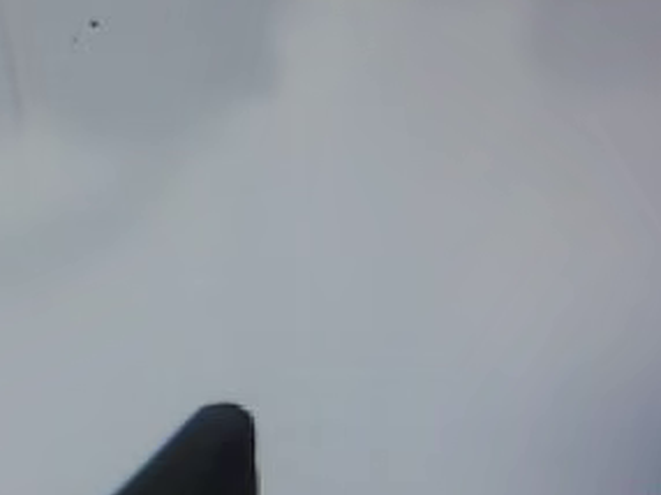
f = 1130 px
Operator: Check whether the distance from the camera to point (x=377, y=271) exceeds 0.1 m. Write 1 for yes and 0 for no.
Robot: 1
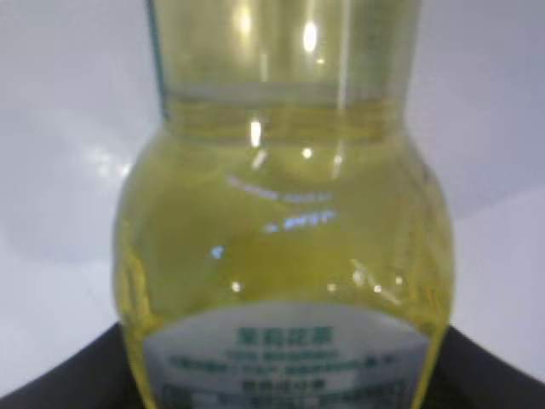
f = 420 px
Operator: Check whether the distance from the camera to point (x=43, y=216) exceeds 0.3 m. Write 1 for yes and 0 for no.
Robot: 0
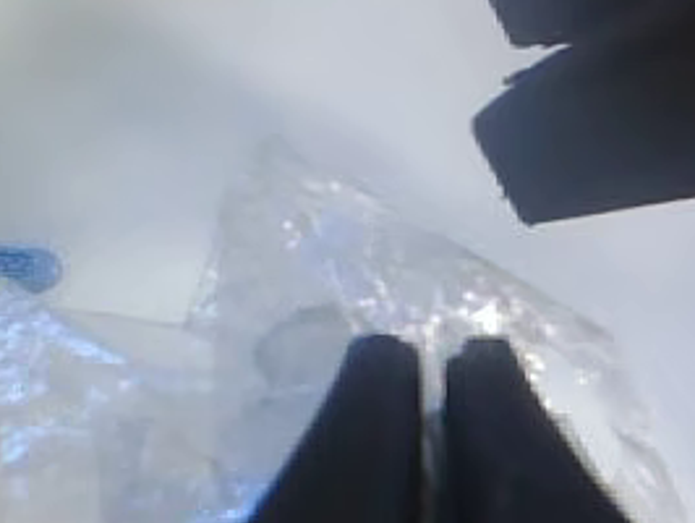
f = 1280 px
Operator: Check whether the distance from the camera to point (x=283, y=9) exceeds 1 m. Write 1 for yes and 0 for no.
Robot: 0
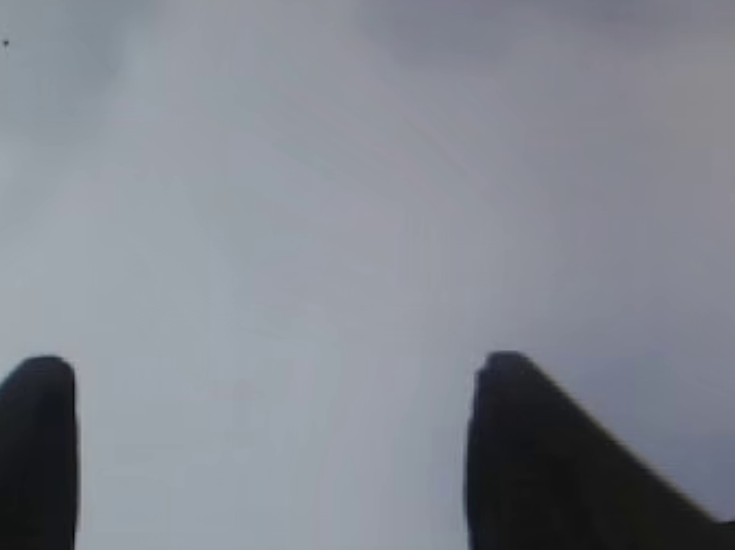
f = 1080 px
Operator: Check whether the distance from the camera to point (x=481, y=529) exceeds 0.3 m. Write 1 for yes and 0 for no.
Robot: 0
